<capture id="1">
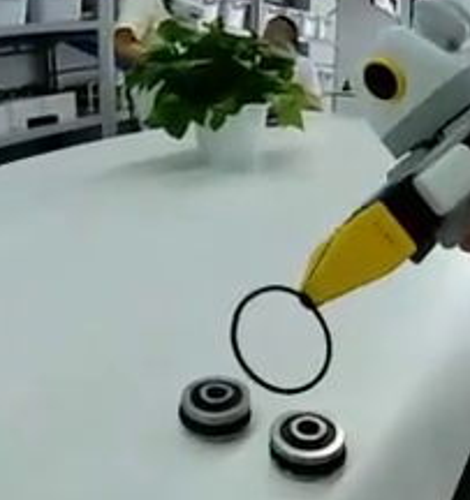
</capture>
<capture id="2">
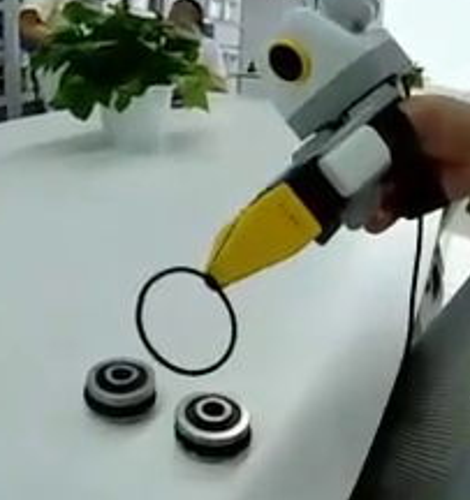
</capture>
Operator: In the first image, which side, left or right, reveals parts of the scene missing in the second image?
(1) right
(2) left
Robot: 2
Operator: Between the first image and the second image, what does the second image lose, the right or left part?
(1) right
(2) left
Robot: 2
